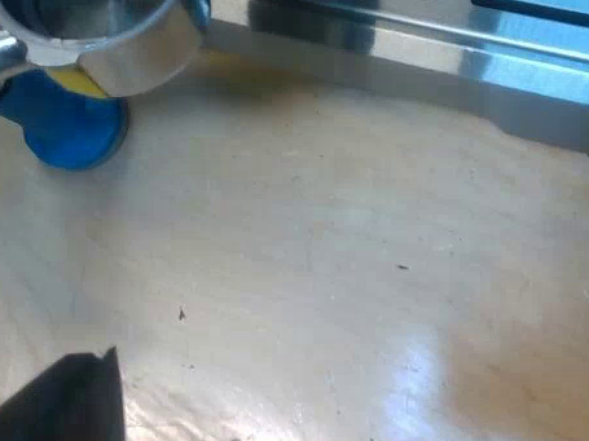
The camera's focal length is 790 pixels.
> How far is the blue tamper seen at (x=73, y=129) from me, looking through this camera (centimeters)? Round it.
37
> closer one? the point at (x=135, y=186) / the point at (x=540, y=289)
point at (x=540, y=289)
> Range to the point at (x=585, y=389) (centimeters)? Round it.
30
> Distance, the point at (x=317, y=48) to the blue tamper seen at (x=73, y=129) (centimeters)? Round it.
13
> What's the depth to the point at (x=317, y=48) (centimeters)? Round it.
30
